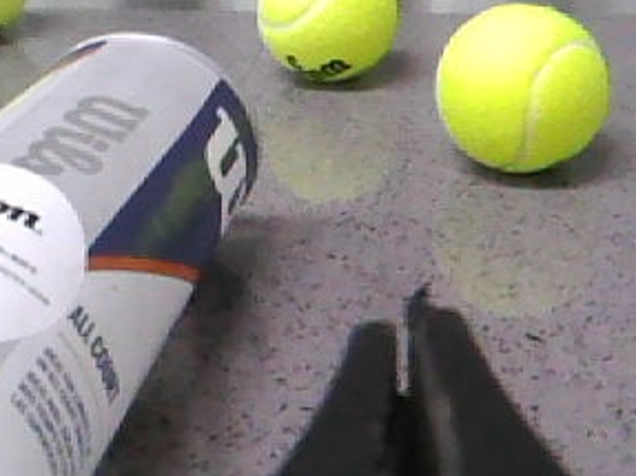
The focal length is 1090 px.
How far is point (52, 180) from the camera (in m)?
0.25
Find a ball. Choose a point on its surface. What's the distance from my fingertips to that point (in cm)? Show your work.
Where the fingertips would meet: pixel (417, 397), depth ≈ 11.7 cm
Ball: pixel (521, 74), depth ≈ 40.3 cm
Ahead = object depth − fingertip depth = 40.3 − 11.7 = 28.6 cm
Right of the fingertips ≈ 4.6 cm
Down from the fingertips ≈ -4.1 cm
Total distance = √(ahead² + right² + down²) = √(28.6² + 4.6² + (-4.1)²) = 29.3 cm
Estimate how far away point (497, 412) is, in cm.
9.1
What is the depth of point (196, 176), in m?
0.30
